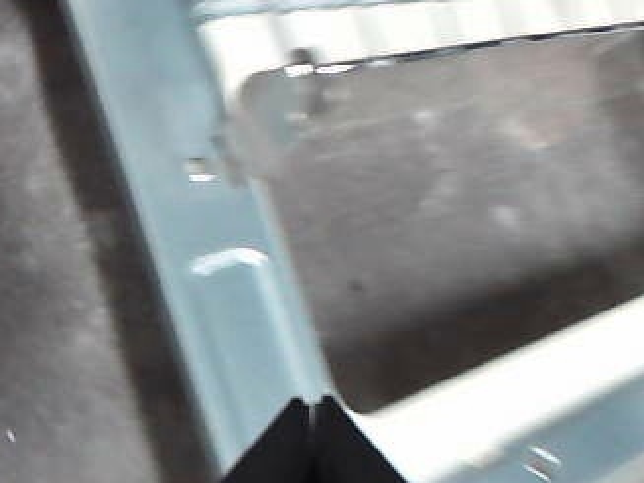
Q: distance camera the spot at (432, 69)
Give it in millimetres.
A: 315
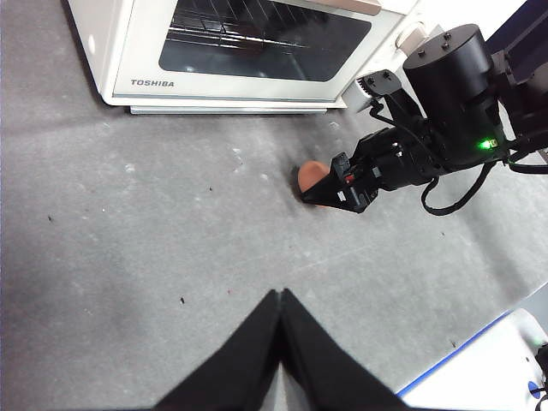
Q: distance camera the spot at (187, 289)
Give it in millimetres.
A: 336
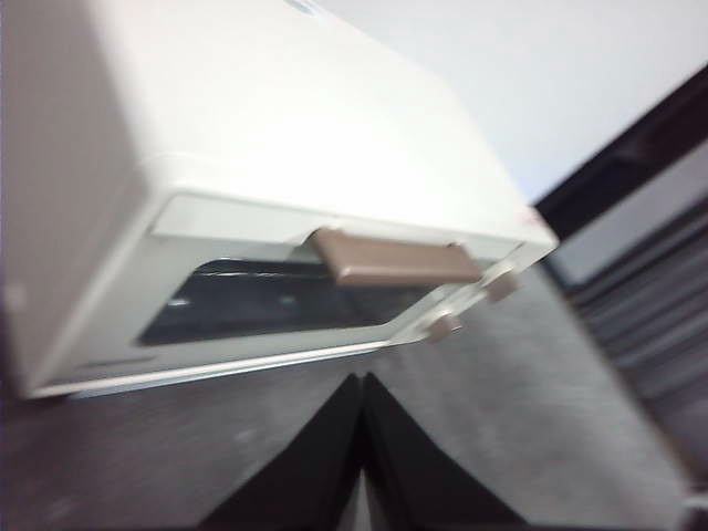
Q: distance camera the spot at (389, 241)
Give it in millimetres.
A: 274
